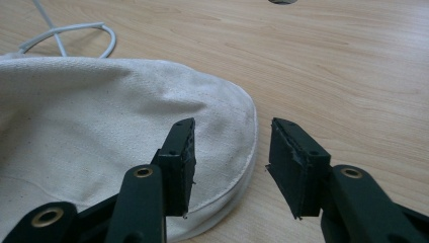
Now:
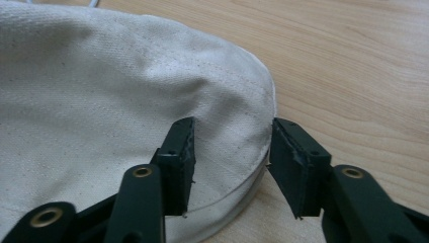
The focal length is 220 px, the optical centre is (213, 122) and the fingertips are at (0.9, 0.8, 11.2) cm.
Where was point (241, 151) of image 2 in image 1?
[233, 159]
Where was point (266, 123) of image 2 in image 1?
[248, 137]
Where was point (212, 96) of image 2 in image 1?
[209, 117]
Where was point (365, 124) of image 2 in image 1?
[330, 141]
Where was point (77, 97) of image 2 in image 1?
[110, 117]
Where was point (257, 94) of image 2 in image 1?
[240, 117]
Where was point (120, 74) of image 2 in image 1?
[146, 99]
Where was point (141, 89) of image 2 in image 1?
[157, 111]
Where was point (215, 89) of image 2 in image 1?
[210, 111]
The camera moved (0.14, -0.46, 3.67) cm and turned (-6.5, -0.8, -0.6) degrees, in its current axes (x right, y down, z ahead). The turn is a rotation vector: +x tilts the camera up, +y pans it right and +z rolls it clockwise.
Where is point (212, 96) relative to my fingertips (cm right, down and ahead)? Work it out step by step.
Same point in image 1: (209, 117)
Lens distortion: small
Corrected for the turn = (209, 117) rotated by (6.5, 0.8, 0.6) degrees = (212, 92)
Disparity in y = 92 - 96 = -4 px, too small to triangulate
Depth ~ 11.0 cm
Right of the camera = (x - centre x) * depth / focal length = (212 - 213) * 11.0 / 220 = -0.1 cm
Down from the camera = (y - centre y) * depth / focal length = (96 - 122) * 11.0 / 220 = -1.3 cm
From the fingertips = (right, down, depth) - fingertips = (-0.1, -1.3, 11.0) - (0.9, 0.8, 11.2) = (-1.0, -2.1, -0.2) cm
Between the fingers? no
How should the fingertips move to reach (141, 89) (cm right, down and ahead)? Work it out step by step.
Same point in image 1: (157, 111)
Lens distortion: small
Corrected for the turn = (157, 111) rotated by (6.5, 0.8, 0.6) degrees = (160, 85)
Disparity in x = 160 - 141 = 19 px
Pixels from centre = 160 - 213 = -53 px
Depth = (focal length * move right - pixels from centre * move ahead) / disparity = (220 * 0.14 - (-53) * 3.67) / 19 = (30.8 - (-194.51)) / 19 = 225.31 / 19 = 11.9 cm
Right of the camera = (x - centre x) * depth / focal length = (141 - 213) * 11.9 / 220 = -3.9 cm
Down from the camera = (y - centre y) * depth / focal length = (89 - 122) * 11.9 / 220 = -1.8 cm
From the fingertips = (right, down, depth) - fingertips = (-3.9, -1.8, 11.9) - (0.9, 0.8, 11.2) = (-4.8, -2.6, 0.7) cm
Between the fingers? no
